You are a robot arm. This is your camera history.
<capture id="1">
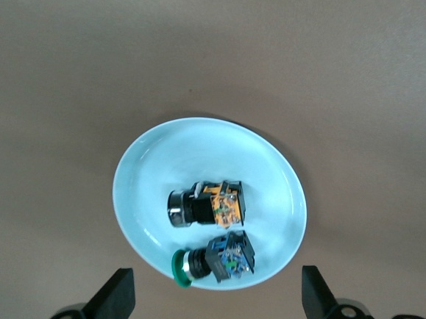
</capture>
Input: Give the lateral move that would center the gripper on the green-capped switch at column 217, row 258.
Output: Left: 0.9 cm
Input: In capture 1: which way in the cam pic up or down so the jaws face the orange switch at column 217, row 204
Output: Up
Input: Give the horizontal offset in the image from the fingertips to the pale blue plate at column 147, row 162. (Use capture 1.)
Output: Left: 7.7 cm
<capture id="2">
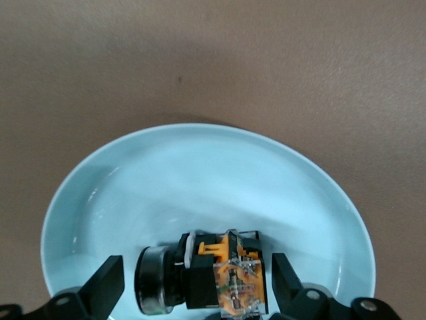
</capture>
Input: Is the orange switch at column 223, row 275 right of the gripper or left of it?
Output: Right
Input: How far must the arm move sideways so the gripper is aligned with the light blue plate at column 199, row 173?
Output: Right: 0.2 cm
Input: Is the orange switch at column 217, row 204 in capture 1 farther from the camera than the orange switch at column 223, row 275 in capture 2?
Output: Yes
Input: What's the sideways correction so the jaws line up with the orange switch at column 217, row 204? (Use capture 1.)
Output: Left: 0.8 cm
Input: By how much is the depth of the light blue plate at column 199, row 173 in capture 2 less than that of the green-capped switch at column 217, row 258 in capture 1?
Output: 13.1 cm
